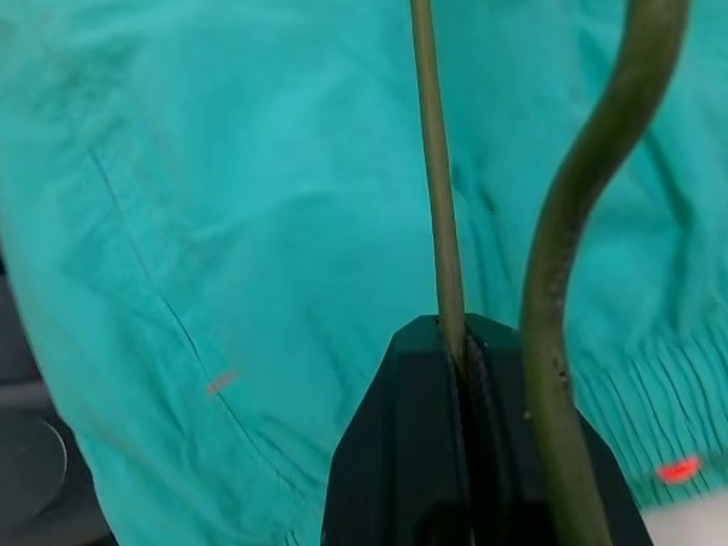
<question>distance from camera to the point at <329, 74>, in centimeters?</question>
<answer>That's 16.4 centimeters.</answer>
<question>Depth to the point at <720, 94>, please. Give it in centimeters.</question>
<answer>Somewhere near 15.4 centimeters.</answer>
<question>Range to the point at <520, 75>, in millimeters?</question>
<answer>Estimated at 153 millimeters.</answer>
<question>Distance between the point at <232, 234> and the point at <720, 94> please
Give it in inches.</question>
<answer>Around 5.6 inches.</answer>
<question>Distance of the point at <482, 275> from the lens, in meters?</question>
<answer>Roughly 0.148 meters from the viewpoint.</answer>
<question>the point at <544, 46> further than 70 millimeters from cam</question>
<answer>Yes.</answer>
